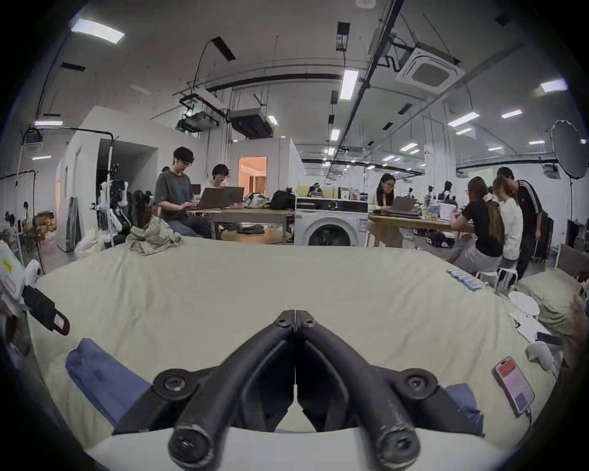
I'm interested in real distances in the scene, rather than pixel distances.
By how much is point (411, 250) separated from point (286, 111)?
7902 millimetres

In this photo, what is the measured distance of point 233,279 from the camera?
1.772 feet

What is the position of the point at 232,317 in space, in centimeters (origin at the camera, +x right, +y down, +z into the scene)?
(-14.0, 18.6, 35.2)

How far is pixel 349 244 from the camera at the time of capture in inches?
53.93

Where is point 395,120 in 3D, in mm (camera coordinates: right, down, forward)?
(4730, -5392, 6060)

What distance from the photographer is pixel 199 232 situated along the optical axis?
171.3cm

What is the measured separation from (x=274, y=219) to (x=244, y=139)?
5.775 m

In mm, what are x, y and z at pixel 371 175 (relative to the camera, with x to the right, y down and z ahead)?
(3592, -2798, 7308)

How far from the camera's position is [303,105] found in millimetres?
6123

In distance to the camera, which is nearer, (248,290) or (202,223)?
(248,290)

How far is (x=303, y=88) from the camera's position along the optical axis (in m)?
4.846

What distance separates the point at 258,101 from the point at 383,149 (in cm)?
614.8

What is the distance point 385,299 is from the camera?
435 mm

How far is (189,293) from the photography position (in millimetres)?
422

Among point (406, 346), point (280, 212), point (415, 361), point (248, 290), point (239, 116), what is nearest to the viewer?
point (415, 361)

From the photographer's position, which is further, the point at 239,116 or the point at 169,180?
the point at 239,116

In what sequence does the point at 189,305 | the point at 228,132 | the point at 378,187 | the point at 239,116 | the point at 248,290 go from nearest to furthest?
the point at 189,305 → the point at 248,290 → the point at 378,187 → the point at 239,116 → the point at 228,132

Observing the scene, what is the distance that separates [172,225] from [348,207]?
159.7 cm

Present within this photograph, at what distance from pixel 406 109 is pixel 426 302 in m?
8.490

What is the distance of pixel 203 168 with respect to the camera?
5.384m

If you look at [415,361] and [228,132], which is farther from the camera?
[228,132]

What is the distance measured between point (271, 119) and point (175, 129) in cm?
421.2

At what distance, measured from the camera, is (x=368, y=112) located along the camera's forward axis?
6.028 metres
